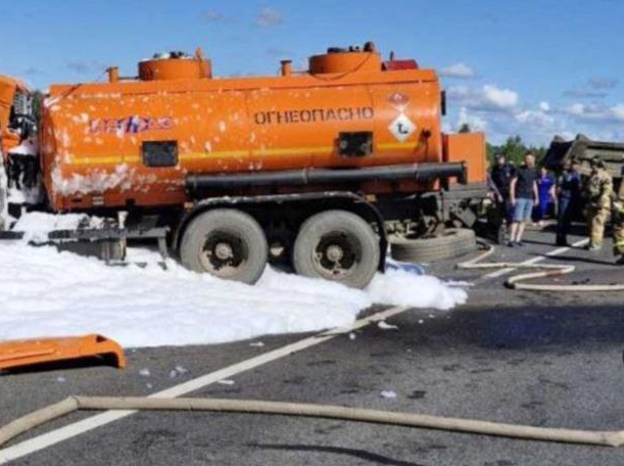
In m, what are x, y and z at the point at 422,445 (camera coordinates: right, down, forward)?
(0.56, 1.08, 4.84)

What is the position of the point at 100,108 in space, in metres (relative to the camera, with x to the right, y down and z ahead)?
(-2.46, -1.44, 10.84)

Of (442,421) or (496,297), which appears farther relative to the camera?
(496,297)

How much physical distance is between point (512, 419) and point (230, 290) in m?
5.08

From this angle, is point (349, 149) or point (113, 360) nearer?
point (113, 360)

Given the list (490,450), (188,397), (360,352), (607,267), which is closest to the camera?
(490,450)

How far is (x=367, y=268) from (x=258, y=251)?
1289mm

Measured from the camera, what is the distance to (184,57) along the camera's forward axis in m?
11.4

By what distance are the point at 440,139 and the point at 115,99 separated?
3.86 meters

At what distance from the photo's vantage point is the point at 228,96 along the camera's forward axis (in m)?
11.0

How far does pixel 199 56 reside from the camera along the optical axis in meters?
11.5

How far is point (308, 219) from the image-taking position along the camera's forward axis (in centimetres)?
1128

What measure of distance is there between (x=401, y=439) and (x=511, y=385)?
1.58 meters

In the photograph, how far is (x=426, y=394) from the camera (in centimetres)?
600

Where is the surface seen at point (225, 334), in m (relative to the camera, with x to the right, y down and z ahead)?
(-0.72, 0.84, 7.83)

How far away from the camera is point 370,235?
36.6 feet

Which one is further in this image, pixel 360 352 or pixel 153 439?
pixel 360 352

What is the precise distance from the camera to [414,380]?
640 centimetres

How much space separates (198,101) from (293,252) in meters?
2.11

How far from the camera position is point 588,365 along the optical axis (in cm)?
696

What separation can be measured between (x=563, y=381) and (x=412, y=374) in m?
1.01

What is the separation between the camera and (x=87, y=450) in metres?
4.68

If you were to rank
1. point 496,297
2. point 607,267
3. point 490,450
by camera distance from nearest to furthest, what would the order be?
1. point 490,450
2. point 496,297
3. point 607,267
